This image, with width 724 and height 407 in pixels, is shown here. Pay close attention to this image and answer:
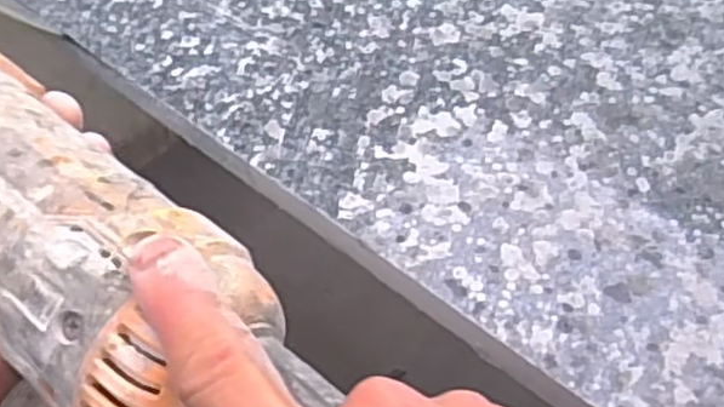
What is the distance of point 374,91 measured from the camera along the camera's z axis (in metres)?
0.316

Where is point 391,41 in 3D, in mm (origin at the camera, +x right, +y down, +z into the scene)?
(13, -68, 334)

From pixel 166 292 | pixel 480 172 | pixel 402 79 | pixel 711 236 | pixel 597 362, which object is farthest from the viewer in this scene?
pixel 402 79

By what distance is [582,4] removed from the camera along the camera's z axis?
0.340 meters

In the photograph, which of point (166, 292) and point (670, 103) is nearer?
point (166, 292)

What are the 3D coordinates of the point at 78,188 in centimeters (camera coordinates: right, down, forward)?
(-8.3, -0.5, 25.1)

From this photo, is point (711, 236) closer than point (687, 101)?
Yes

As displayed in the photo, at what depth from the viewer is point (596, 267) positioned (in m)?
0.255

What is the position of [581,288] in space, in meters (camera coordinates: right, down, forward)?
(0.070, 0.027, 0.250)

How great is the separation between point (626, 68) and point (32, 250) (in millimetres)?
221

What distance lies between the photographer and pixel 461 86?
0.313 meters

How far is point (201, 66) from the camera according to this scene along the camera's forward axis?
1.093ft

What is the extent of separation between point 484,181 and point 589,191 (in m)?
0.037

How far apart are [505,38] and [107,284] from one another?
0.187 metres

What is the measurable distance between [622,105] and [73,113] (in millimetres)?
209

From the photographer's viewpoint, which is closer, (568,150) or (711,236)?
(711,236)

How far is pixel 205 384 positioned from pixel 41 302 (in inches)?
2.40

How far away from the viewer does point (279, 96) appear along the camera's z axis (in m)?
0.318

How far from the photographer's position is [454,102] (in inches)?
12.13

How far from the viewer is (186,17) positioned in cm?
35.4

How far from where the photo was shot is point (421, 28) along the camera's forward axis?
13.30 inches

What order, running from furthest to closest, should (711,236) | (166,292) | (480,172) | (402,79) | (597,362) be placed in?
(402,79) > (480,172) > (711,236) > (597,362) > (166,292)

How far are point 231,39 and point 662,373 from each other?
0.712 feet
